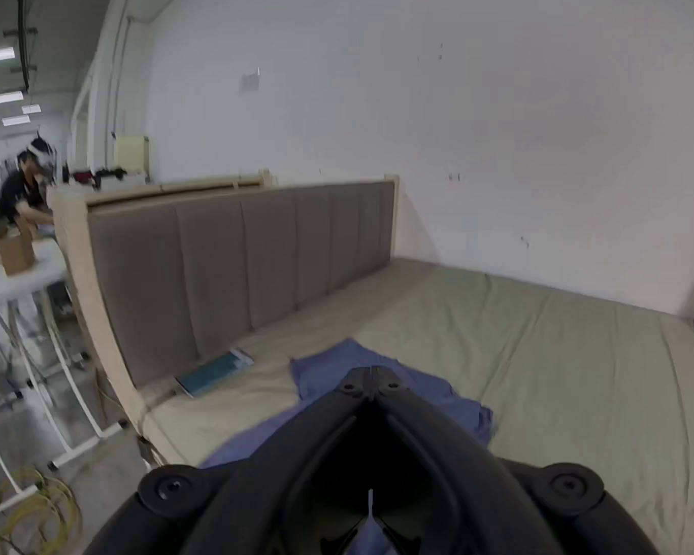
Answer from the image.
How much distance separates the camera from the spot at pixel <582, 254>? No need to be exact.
88 centimetres
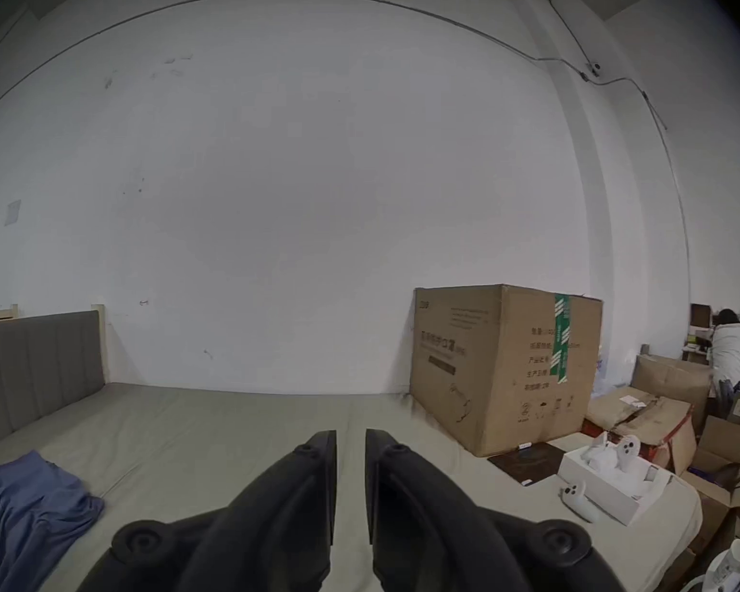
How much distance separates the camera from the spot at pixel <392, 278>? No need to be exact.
122 centimetres
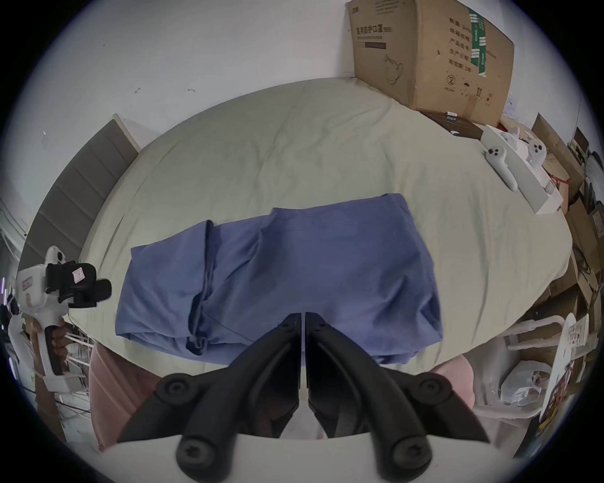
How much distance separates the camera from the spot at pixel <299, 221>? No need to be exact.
22 centimetres
